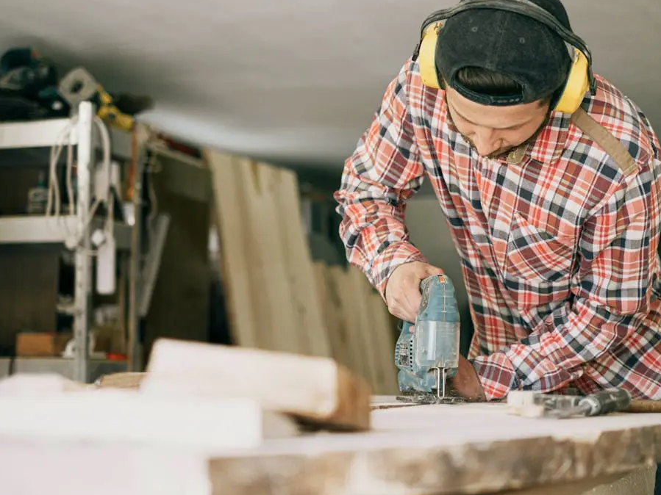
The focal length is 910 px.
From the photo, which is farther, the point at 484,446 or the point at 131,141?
the point at 131,141

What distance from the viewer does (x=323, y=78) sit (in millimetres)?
5040

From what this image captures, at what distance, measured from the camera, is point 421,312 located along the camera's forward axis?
1.78 meters

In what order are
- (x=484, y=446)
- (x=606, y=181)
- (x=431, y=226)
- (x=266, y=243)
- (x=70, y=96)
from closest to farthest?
(x=484, y=446) < (x=606, y=181) < (x=70, y=96) < (x=266, y=243) < (x=431, y=226)

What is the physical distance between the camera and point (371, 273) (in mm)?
2067

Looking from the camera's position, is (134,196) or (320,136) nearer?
(134,196)

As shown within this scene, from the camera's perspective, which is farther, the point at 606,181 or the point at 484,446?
the point at 606,181

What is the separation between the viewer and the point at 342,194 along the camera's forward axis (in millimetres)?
2210

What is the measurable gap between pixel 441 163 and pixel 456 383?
49 centimetres

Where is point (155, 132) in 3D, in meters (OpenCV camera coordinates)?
(-0.96, -0.63, 4.95)

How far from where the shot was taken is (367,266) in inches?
82.0

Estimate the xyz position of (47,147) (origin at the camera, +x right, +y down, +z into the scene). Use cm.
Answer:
(-125, -44, 399)

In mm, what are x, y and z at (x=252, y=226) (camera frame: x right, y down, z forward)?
(-531, -143, 6169)

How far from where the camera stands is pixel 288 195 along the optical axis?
6.73 meters

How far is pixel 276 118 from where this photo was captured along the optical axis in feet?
19.6

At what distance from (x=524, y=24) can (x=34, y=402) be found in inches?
41.3

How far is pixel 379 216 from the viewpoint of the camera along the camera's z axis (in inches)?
83.6

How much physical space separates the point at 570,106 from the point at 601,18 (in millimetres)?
2512

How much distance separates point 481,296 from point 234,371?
55.0 inches

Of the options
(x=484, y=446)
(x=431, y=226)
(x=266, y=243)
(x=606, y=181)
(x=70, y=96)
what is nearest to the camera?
(x=484, y=446)

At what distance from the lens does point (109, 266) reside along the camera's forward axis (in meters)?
4.00

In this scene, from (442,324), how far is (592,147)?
471mm

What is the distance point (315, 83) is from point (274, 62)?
0.50 meters
